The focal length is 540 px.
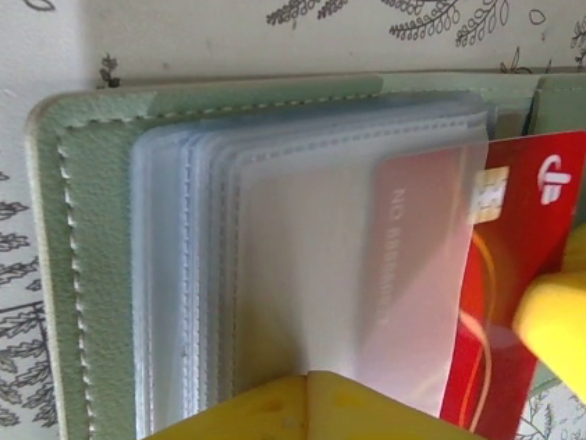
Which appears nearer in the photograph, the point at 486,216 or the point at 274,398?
the point at 274,398

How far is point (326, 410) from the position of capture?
0.253 feet

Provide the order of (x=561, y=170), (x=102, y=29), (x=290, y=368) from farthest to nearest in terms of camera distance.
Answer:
(x=561, y=170) → (x=290, y=368) → (x=102, y=29)

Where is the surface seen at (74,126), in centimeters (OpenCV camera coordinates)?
(-2.7, -1.2, 6.7)

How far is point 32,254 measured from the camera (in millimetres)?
72

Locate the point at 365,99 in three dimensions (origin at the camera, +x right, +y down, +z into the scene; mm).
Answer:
(12, -21, 92)

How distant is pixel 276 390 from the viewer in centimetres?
8.4

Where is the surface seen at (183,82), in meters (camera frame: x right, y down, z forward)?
(-0.015, -0.019, 0.075)

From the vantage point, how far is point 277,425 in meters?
0.074

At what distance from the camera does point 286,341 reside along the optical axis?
0.288ft

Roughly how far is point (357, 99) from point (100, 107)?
0.043 metres

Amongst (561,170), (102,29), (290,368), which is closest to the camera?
(102,29)

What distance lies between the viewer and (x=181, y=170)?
0.072 meters

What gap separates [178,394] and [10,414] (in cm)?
2.4

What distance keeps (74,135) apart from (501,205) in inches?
3.18

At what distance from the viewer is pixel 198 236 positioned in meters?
0.074

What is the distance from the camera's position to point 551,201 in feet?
0.377

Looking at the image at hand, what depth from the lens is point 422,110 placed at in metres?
0.093

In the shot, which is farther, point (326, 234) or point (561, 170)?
point (561, 170)

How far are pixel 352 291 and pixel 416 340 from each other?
25 millimetres

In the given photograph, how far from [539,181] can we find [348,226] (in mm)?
49

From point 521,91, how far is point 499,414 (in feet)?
0.265
